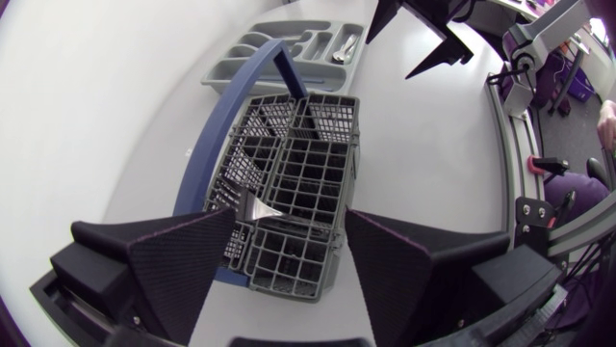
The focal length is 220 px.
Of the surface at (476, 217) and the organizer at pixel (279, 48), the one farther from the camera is the surface at (476, 217).
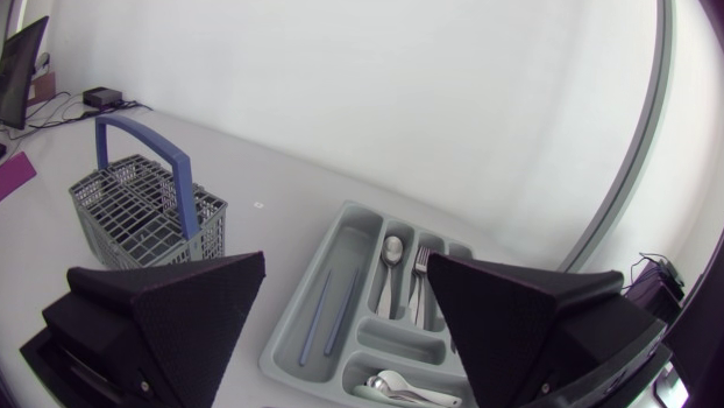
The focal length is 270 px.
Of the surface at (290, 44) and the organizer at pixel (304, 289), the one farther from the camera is the surface at (290, 44).
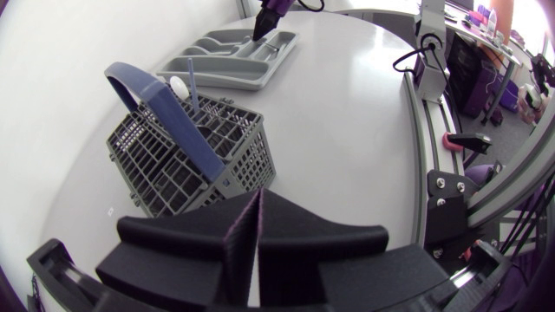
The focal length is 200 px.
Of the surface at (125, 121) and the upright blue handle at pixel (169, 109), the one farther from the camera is the surface at (125, 121).
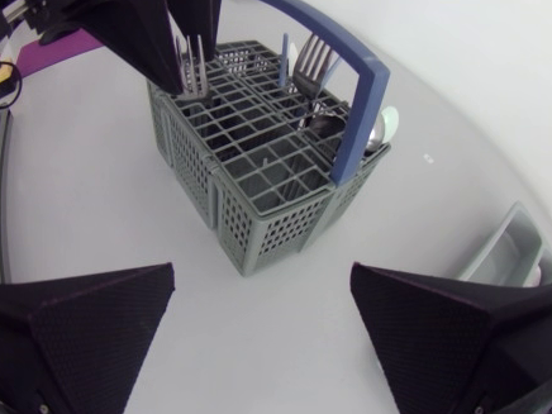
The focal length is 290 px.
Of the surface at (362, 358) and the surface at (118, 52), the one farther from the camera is the surface at (362, 358).
